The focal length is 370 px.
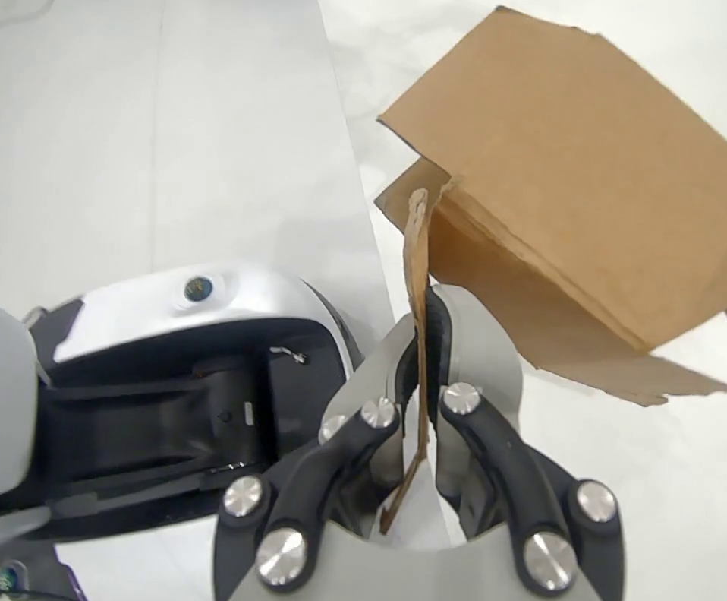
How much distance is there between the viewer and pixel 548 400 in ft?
0.822

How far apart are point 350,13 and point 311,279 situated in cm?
68.3

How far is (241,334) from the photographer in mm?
677

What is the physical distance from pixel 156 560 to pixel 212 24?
1760 millimetres

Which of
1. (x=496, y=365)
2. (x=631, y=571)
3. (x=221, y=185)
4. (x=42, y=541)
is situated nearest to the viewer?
(x=496, y=365)

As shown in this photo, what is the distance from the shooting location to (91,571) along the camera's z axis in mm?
559

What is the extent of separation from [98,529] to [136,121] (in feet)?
4.374

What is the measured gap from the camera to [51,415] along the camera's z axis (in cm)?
59.0

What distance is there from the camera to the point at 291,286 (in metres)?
0.688

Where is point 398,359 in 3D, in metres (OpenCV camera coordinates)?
(0.012, 0.017, 0.109)

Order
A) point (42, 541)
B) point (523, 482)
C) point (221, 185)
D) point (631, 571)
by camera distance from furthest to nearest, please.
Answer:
point (221, 185), point (42, 541), point (631, 571), point (523, 482)

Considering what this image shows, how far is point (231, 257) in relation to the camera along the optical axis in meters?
1.102

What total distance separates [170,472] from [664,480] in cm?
69.7

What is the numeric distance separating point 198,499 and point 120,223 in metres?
1.000

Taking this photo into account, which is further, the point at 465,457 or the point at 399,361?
the point at 399,361

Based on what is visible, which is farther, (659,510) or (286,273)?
(286,273)

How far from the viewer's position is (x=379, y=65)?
1.225 feet

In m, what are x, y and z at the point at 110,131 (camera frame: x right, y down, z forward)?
(-0.911, -0.615, 1.387)

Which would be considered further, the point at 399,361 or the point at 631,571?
the point at 631,571

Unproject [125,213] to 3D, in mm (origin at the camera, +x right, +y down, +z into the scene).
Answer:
(-767, -284, 1254)

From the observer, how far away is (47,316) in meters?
0.757

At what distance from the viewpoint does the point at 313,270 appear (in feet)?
3.396

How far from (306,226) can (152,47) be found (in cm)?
111.0
